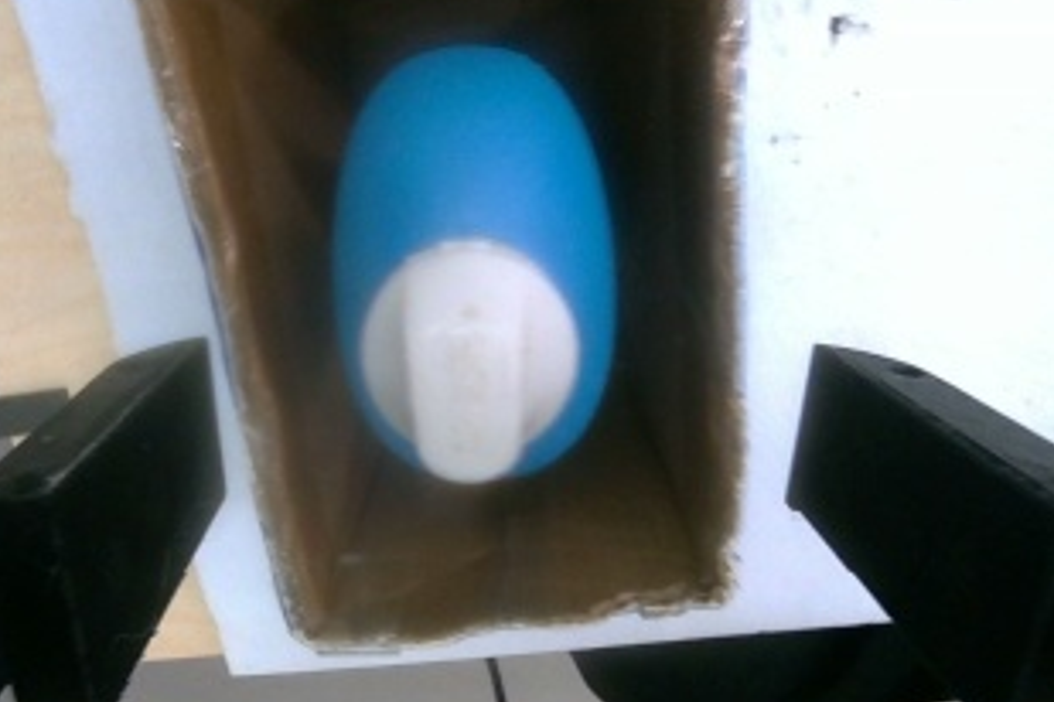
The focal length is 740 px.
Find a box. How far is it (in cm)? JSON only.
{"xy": [414, 560], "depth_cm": 18.4}
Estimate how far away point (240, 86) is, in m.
0.160
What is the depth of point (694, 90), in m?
0.133
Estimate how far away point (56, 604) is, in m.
0.069
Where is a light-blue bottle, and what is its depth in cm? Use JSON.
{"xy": [472, 236], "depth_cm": 11.6}
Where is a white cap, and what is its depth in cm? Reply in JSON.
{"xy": [472, 339], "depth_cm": 10.1}
